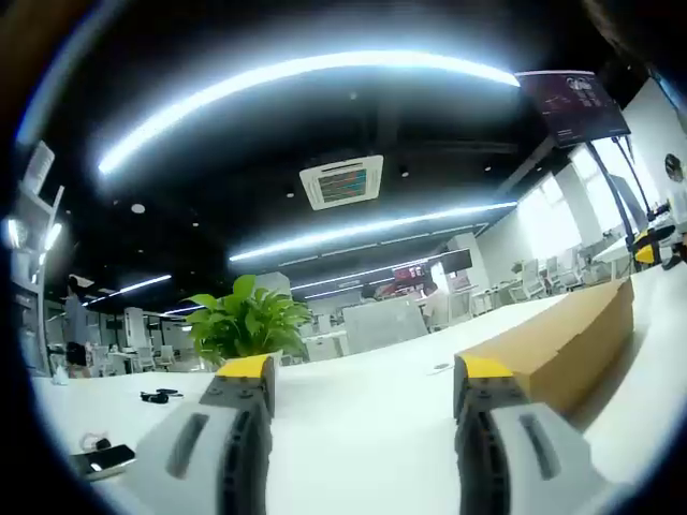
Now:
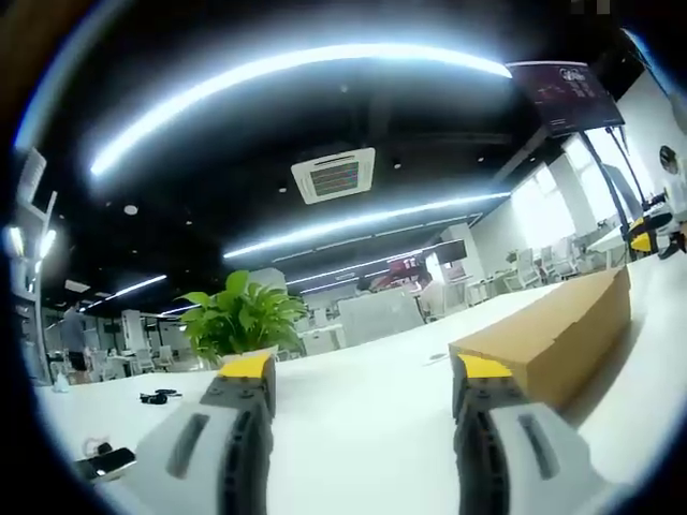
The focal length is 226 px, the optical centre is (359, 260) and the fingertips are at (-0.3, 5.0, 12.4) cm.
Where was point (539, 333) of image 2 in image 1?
[543, 344]
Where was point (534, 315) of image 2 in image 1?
[538, 327]
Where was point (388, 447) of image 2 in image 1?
[390, 454]
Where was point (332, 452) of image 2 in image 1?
[333, 457]
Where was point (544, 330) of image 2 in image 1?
[548, 342]
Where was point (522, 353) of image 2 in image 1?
[526, 364]
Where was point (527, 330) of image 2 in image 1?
[531, 342]
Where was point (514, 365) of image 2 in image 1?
[517, 374]
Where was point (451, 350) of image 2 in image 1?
[455, 357]
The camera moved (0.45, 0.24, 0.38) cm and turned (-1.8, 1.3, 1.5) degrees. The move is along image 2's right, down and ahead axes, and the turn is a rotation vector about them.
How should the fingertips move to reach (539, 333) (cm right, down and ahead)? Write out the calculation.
Match in image 1: (543, 344)
Lens distortion: too large to triangulate
Depth ≈ 16.7 cm
Right of the camera ≈ 18.3 cm
Down from the camera ≈ 7.4 cm
Offset = (right, down, depth) - fingertips = (18.3, 7.4, 16.7) - (-0.3, 5.0, 12.4) = (18.6, 2.4, 4.3) cm
Would the fingertips close on that exact spot? no
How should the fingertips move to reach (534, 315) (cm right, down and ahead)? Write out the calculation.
Match in image 1: (538, 327)
Lens distortion: too large to triangulate
Depth ≈ 22.7 cm
Right of the camera ≈ 23.1 cm
Down from the camera ≈ 7.3 cm
Offset = (right, down, depth) - fingertips = (23.1, 7.3, 22.7) - (-0.3, 5.0, 12.4) = (23.4, 2.3, 10.3) cm
Would the fingertips close on that exact spot? no
